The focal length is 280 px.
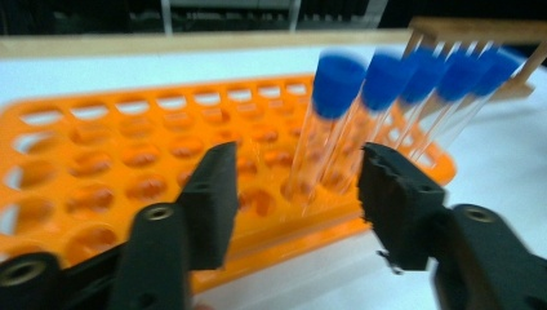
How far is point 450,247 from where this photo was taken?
0.064 metres

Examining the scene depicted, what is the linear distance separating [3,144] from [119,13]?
1549 mm

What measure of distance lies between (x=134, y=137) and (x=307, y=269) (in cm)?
12.2

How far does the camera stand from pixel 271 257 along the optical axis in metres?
0.143

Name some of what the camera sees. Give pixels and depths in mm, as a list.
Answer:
- orange rack [97, 155]: 139 mm

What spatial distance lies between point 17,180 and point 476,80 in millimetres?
206

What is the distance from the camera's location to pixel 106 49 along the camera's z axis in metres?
0.342

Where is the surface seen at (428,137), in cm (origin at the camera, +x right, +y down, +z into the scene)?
(8.2, -1.0, 14.8)

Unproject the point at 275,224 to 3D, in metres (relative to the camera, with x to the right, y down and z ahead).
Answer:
(0.001, 0.030, 0.125)

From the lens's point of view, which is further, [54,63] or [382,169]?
[54,63]

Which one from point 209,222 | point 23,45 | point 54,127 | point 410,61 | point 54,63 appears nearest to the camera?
point 209,222

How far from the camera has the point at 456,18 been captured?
111.9 cm

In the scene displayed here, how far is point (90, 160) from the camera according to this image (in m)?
0.137

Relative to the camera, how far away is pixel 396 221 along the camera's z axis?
76 millimetres

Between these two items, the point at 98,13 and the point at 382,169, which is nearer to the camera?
the point at 382,169

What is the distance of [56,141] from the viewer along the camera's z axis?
0.466ft

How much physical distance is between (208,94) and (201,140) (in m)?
0.052

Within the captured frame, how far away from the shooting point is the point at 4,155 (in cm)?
12.9
